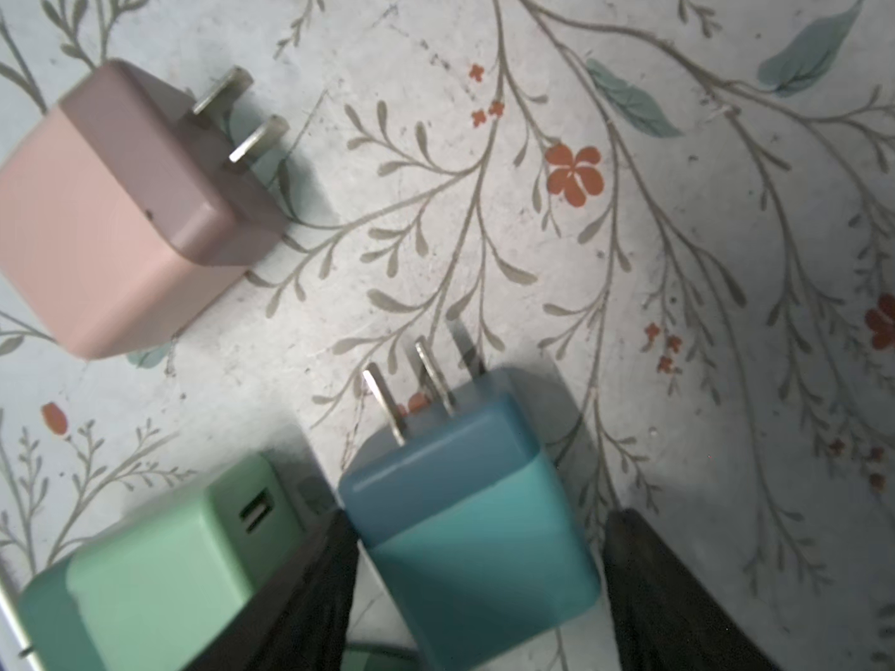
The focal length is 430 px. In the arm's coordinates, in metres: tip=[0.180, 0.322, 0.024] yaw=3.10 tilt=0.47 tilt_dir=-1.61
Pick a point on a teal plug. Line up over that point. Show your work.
Teal plug: at (459, 510)
Where the gripper would land: (491, 532)
Gap right in the image ≈ -0.005 m
Gap up in the image ≈ 0.010 m
Image right, in the arm's axes = (cos(yaw), sin(yaw)) = (cos(3.10), sin(3.10)) = (-0.999, 0.042)
Image up, in the arm's axes = (-sin(yaw), cos(yaw)) = (-0.042, -0.999)
Move = gap right × image right + gap up × image up = -0.005 × (-0.999, 0.042) + 0.010 × (-0.042, -0.999) = (0.005, -0.010) m
New position = tip + move = (0.180, 0.322) + (0.005, -0.010) = (0.185, 0.312) m
Length of the move = √(0.005² + (-0.010)²) = 0.011 m
Already lined up (within 0.02 m)? 0.011 < 0.02, so yes
